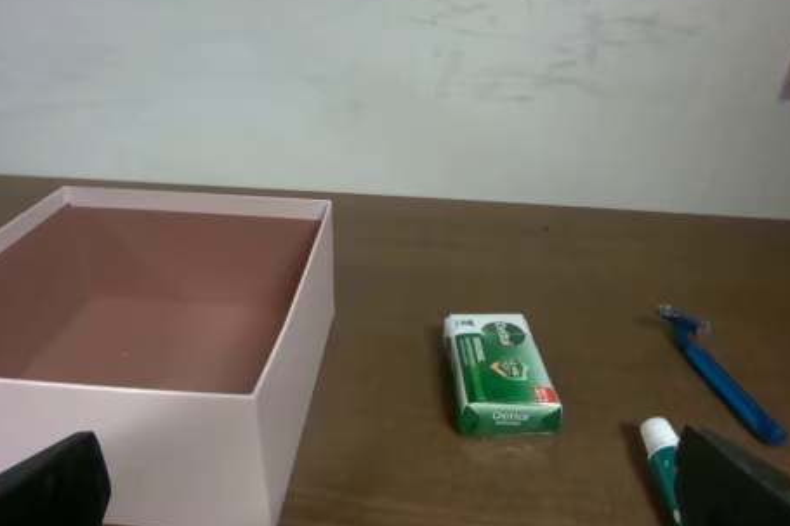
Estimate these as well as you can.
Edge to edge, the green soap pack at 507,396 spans 55 millimetres.
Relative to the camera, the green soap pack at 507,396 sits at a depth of 315 millimetres.
